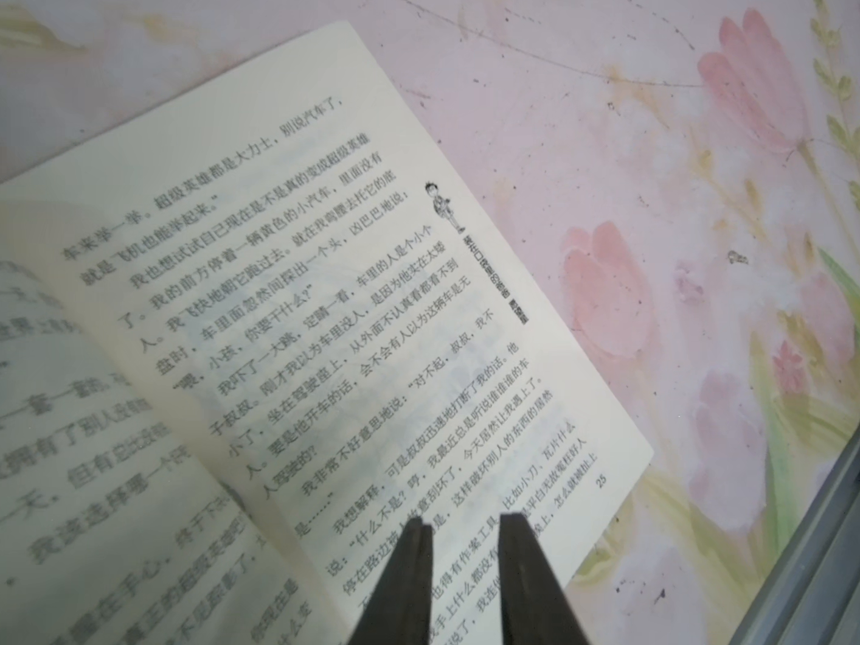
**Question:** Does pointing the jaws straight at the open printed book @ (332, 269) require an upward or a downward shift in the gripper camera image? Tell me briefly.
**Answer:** Move up in the image.

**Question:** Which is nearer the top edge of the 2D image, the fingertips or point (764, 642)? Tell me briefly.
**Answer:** The fingertips are nearer the top of the 2D image than point (764, 642).

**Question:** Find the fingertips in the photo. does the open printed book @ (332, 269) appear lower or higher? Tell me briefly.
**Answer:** The open printed book @ (332, 269) is higher in the photo.

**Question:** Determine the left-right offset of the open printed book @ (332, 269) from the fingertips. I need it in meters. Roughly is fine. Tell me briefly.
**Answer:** I'd say 0.05 metres left.

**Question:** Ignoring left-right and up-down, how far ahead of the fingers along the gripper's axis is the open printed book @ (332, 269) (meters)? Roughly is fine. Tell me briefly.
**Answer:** 0.07 metres more.

